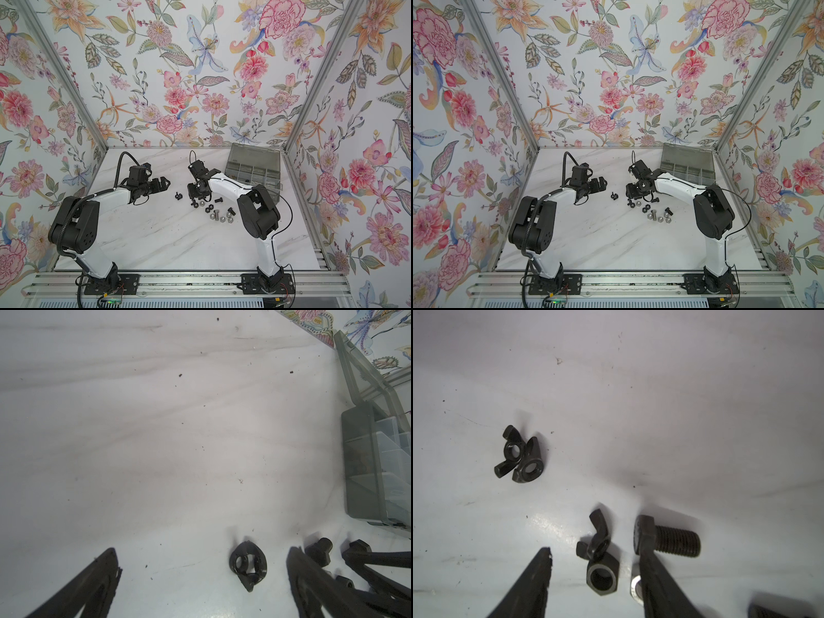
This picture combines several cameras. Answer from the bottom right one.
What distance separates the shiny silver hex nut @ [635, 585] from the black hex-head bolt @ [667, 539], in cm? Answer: 4.3 centimetres
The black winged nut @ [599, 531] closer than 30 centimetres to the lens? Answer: Yes
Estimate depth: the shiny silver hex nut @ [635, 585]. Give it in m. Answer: 0.141 metres
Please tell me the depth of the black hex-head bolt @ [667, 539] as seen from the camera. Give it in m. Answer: 0.128 metres
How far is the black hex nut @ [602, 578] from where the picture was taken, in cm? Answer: 14.7 centimetres
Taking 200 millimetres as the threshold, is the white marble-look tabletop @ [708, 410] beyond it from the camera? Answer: No
